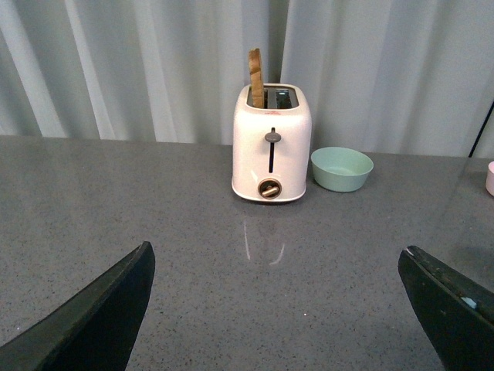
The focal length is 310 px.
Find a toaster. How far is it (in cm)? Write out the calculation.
Location: (272, 134)
Edges: (233, 141), (310, 144)
Size in the image = sqrt((310 - 233)^2 + (144 - 141)^2) = 77 px
True size: about 12.3 cm
Depth = focal length * true size / size in the image = 310 * 12.3 / 77 = 49.5 cm
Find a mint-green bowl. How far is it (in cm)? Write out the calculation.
Location: (347, 177)
Edges: (312, 169), (371, 169)
Size in the image = 371 - 312 = 59 px
True size: about 11.3 cm
Depth = focal length * true size / size in the image = 310 * 11.3 / 59 = 59.4 cm
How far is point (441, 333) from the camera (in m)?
0.082
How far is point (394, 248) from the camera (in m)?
0.463
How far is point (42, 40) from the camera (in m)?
0.675
